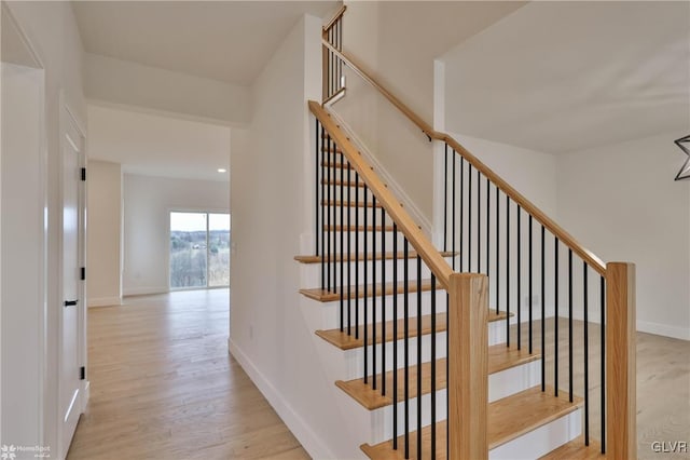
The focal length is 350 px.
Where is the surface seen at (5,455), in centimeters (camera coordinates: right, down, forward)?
(-134, 89, 140)

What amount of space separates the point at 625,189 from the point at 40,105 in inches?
228

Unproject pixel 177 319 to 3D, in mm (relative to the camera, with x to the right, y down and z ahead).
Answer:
(-2574, 1366, 5406)

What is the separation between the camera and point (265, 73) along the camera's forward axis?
288 centimetres

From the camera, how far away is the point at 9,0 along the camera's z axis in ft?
3.89

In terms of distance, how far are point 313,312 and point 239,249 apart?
1.70 m

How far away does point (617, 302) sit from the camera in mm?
1626

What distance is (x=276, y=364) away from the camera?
257cm

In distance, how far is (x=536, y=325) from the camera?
449 centimetres

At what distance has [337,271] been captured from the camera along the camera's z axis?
228 cm

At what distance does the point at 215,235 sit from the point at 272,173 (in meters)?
6.61

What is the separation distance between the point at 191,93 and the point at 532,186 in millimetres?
4365

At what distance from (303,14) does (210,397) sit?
2850 mm

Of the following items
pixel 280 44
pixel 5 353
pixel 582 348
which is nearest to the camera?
pixel 5 353

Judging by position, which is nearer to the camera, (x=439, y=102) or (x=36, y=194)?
(x=36, y=194)

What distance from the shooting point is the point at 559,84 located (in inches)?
114

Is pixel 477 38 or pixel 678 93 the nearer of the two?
pixel 477 38

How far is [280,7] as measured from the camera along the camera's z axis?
2.21 meters

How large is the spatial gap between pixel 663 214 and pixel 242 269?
4.93 meters

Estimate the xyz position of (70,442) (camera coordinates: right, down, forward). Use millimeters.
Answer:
(-1665, 1285, 2137)

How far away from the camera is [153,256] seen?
7855 millimetres

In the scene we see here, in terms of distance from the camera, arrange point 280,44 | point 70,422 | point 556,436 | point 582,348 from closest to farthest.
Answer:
point 556,436 < point 70,422 < point 280,44 < point 582,348

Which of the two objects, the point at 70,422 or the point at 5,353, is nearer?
the point at 5,353
